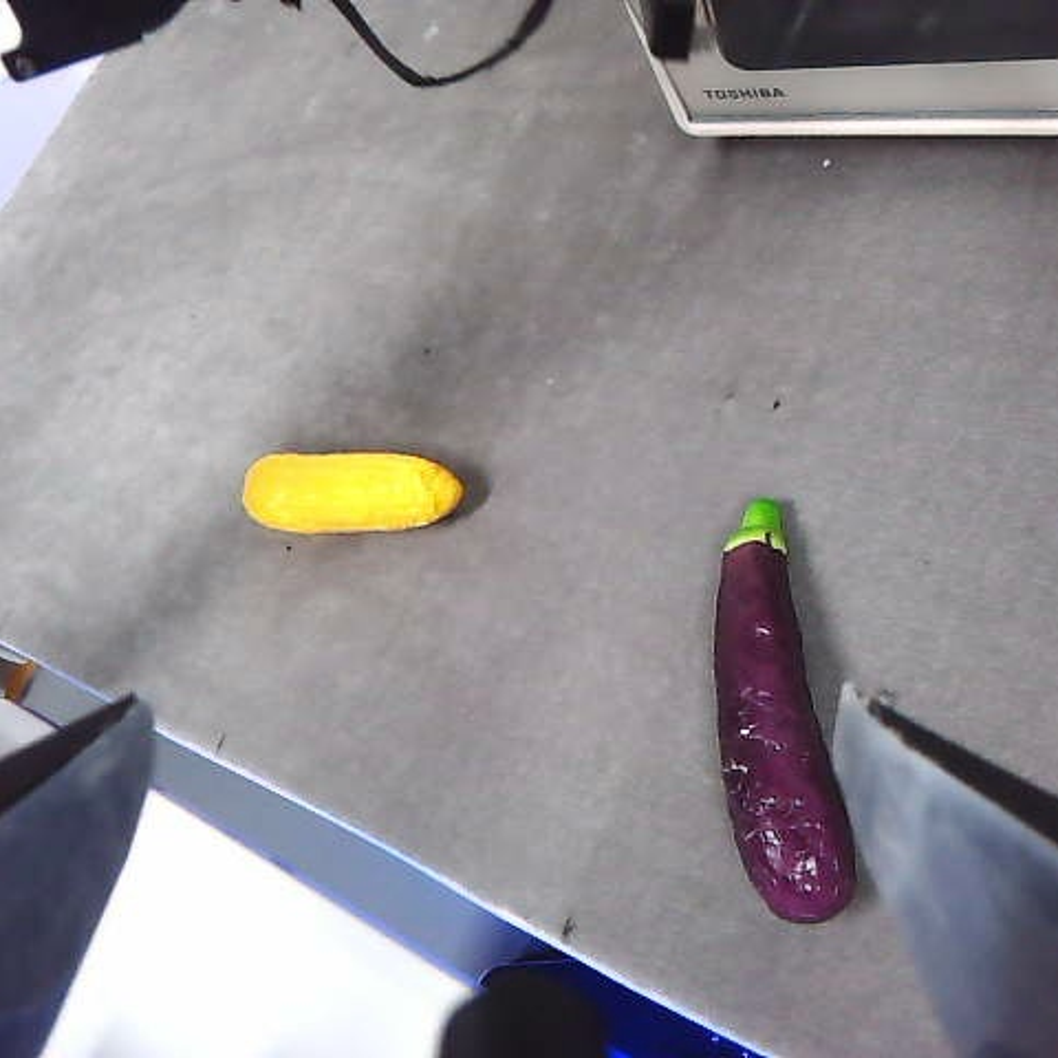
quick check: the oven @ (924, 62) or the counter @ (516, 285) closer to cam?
The oven
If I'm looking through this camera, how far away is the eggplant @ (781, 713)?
36.0cm
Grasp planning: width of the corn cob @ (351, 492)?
4.1cm
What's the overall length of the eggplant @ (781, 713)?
15.3cm
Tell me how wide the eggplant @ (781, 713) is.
3.6cm
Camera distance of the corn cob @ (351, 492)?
50.1cm
